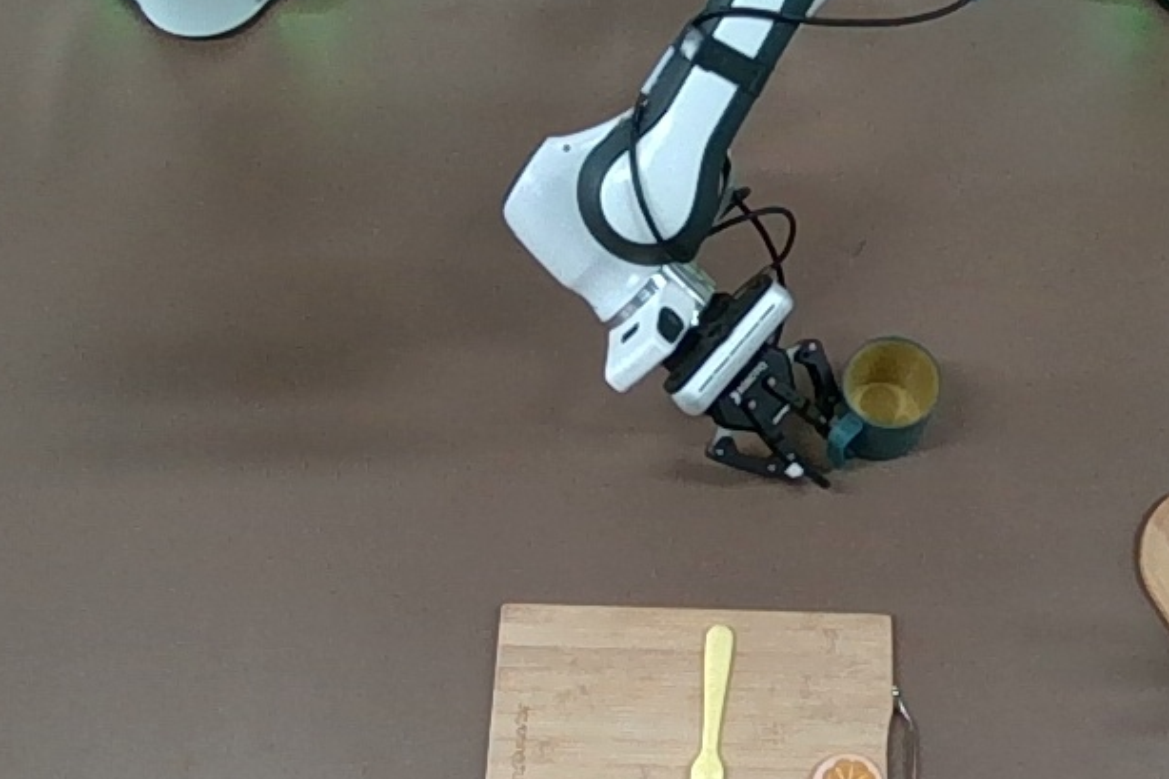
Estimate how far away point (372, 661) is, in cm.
106.7
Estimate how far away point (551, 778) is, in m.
1.012
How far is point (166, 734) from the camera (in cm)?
104.6
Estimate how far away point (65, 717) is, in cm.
105.0
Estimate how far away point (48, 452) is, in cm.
113.8
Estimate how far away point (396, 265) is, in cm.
119.6
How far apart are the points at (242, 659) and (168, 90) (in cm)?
59.5
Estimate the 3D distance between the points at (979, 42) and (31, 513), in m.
1.008
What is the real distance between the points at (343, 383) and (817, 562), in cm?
46.4
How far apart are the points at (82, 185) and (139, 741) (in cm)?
55.0
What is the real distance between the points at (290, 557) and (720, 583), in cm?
37.8
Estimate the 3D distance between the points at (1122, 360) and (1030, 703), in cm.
32.7
